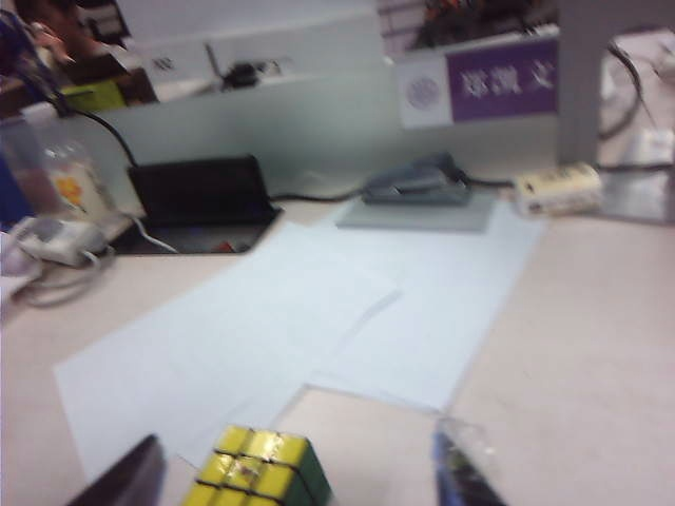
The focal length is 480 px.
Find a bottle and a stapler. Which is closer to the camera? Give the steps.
Bottle: at (66, 160), depth ≈ 69.4 cm
Stapler: at (432, 181), depth ≈ 56.9 cm
Comparison: 56.9 < 69.4
Closer: stapler
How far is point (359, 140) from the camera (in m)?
0.623
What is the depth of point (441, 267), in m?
0.478
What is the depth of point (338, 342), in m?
0.423
